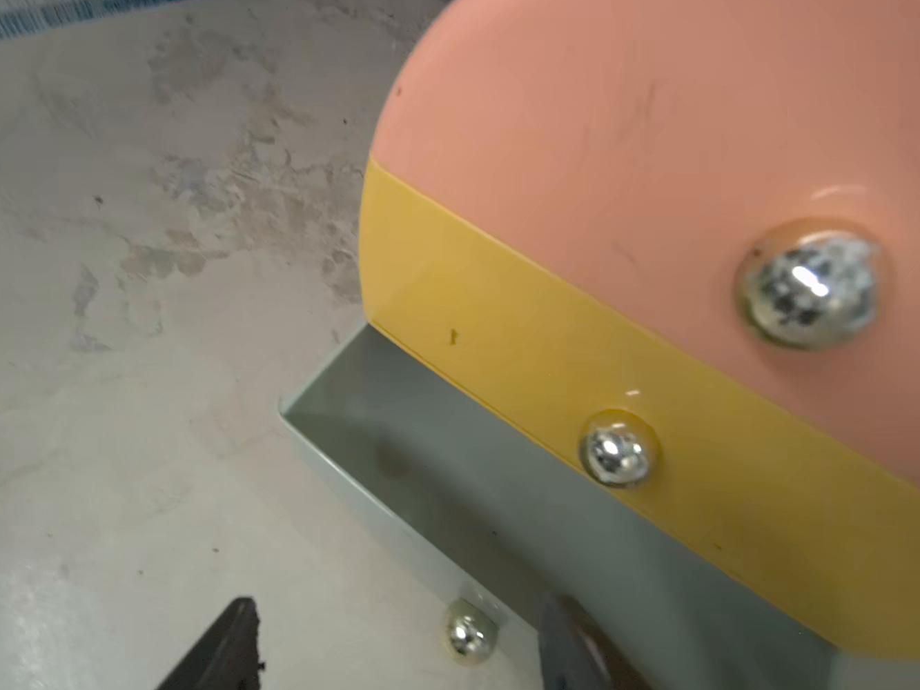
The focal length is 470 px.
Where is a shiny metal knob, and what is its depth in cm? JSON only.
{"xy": [809, 283], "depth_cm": 7.8}
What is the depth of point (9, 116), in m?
0.405
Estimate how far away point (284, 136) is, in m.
0.423
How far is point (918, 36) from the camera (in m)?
0.065
